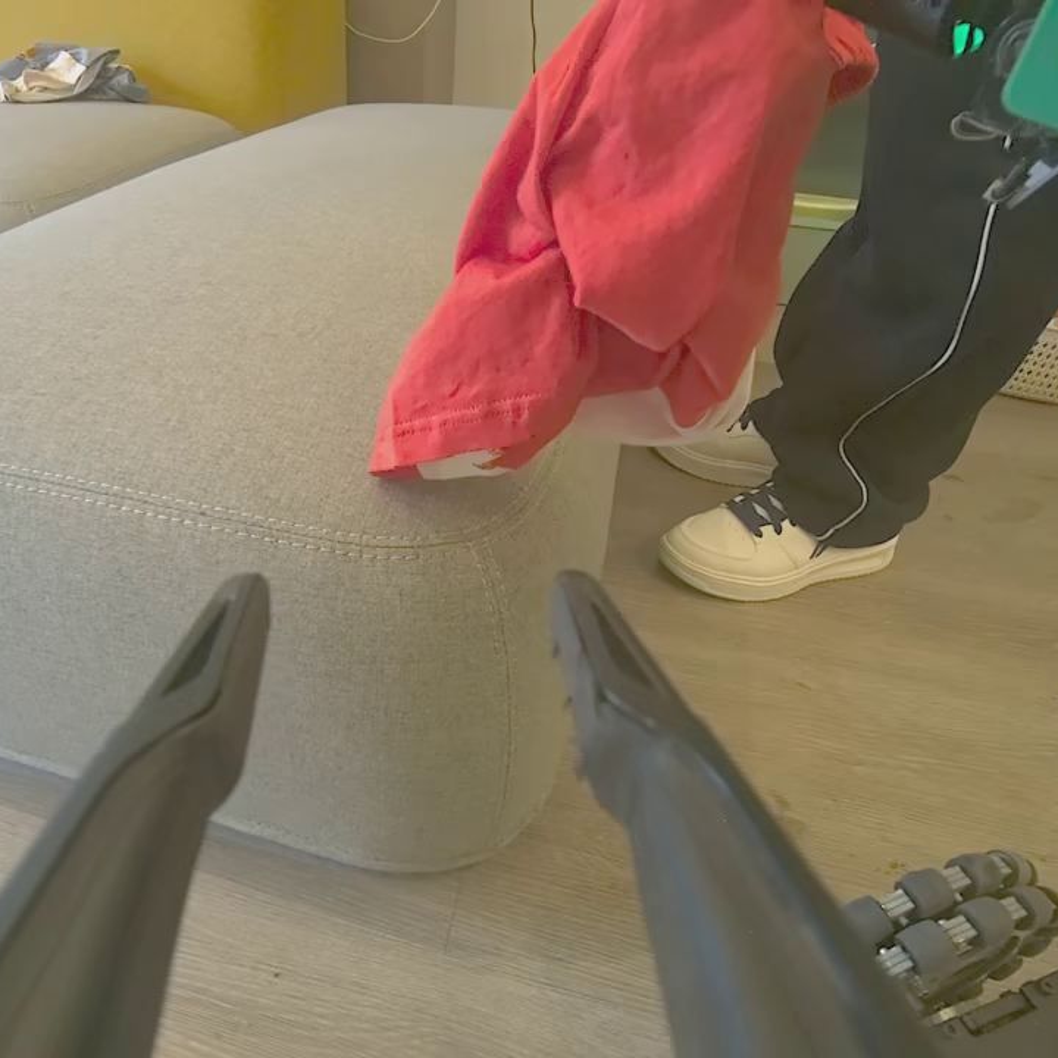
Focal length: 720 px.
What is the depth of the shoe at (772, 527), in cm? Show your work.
Actual size ~ 12.2 cm
Edge pixels: (761, 487), (790, 594)
Apparent size = sqrt((790 - 761)**2 + (594 - 487)**2) = 111 px
Depth = focal length * actual size / apparent size = 720 * 12.2 / 111 = 79.1 cm
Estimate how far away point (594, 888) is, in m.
0.54
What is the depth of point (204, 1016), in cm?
46.5
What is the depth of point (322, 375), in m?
0.39
